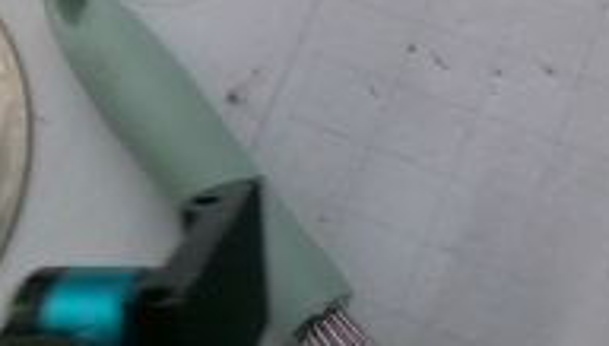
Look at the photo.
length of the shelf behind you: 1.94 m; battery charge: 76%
Please estimate how far the handle at (176, 134) lies from the spot at pixel (455, 306). A rough figure will do. -> 3 in.
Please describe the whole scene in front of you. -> A utensil with a smooth green handle lies diagonally on a whitish surface with faint grid lines and a few dark marks. A black gripper part with a teal piece reaches in from the lower left, overlapping the handle. The curved edge of a round object shows at the far left.
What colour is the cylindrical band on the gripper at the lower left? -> It is teal blue.
Measure the spot at pixel (242, 198) to the spot at pixel (30, 55), straight line. A rough figure will do. -> 6 in.
For the handle at (176, 134) and the spot at pixel (242, 198), which is farther from the camera? -> The handle at (176, 134).
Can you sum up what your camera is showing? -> I see a utensil with a green handle lying on a pale, marked surface, with part of my black gripper in front of it.
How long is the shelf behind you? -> 1.94 m
